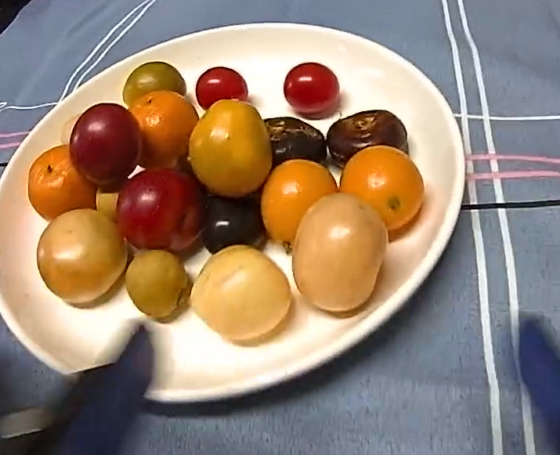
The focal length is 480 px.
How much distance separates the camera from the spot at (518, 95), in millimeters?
262 millimeters.

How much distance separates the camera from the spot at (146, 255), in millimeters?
206 millimeters.

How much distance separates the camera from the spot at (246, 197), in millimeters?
219 millimeters.

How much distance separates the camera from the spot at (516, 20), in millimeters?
316 millimeters.

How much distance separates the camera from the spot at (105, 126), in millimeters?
216 millimeters.

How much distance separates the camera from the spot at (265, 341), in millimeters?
193 millimeters.

